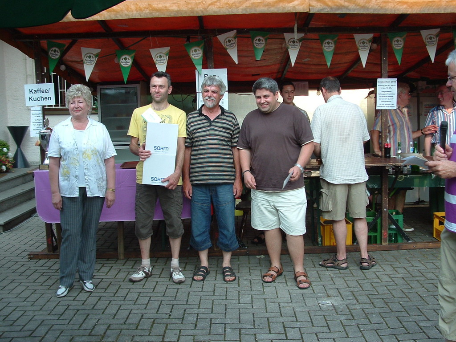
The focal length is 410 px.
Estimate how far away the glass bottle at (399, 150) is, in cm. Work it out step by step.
Edges: (399, 140), (398, 158)
Actual size ≈ 24.9 cm
Apparent size = sqrt((399 - 398)^2 + (158 - 140)^2) = 18 px
Depth = focal length * actual size / apparent size = 410 * 24.9 / 18 = 567.2 cm
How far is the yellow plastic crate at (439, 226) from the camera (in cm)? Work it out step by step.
Edges: (439, 212), (437, 240)
Actual size ≈ 37.3 cm
Apparent size = sqrt((439 - 437)^2 + (240 - 212)^2) = 28 px
Depth = focal length * actual size / apparent size = 410 * 37.3 / 28 = 546.2 cm
